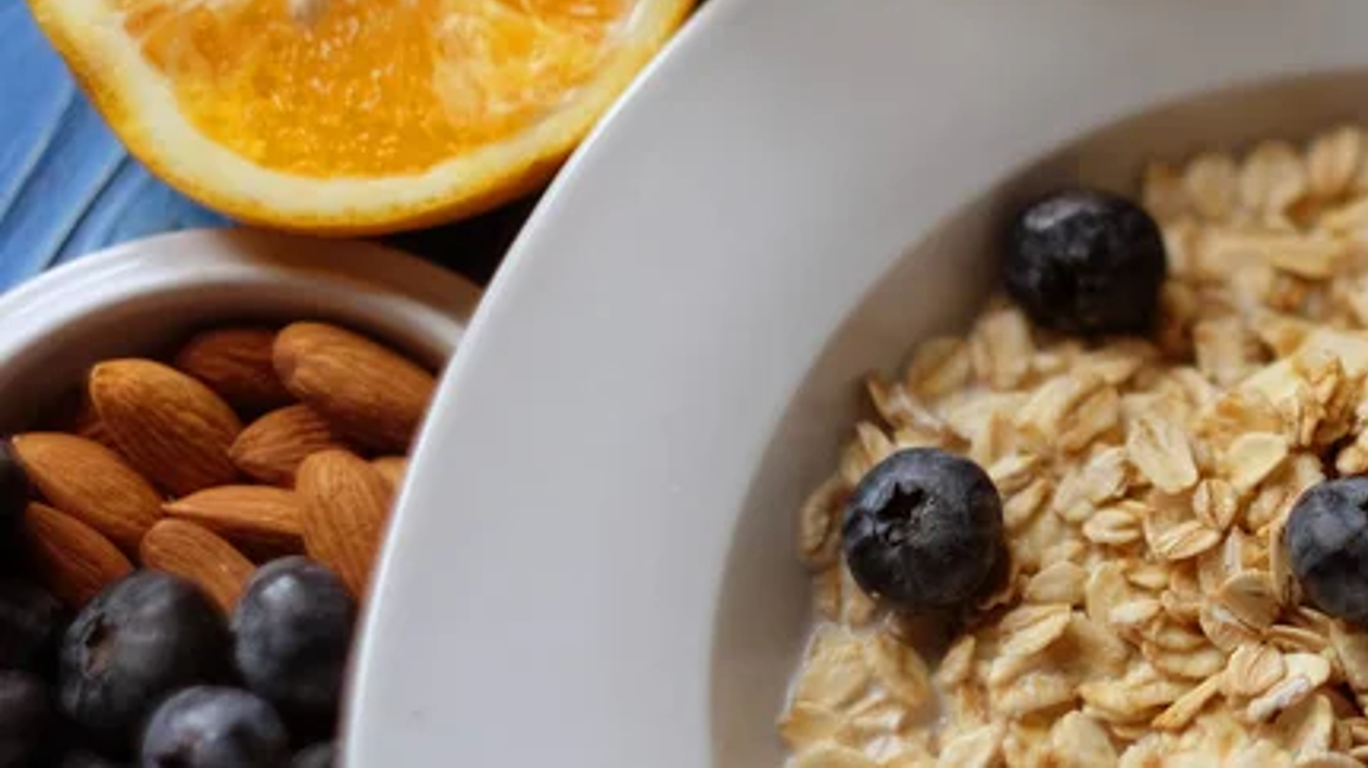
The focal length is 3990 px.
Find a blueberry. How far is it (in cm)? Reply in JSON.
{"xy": [138, 655], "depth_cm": 39.5}
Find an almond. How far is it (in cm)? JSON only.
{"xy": [353, 385], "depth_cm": 40.7}
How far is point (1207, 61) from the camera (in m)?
0.415
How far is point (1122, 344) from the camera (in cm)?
41.1
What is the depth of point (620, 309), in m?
0.396
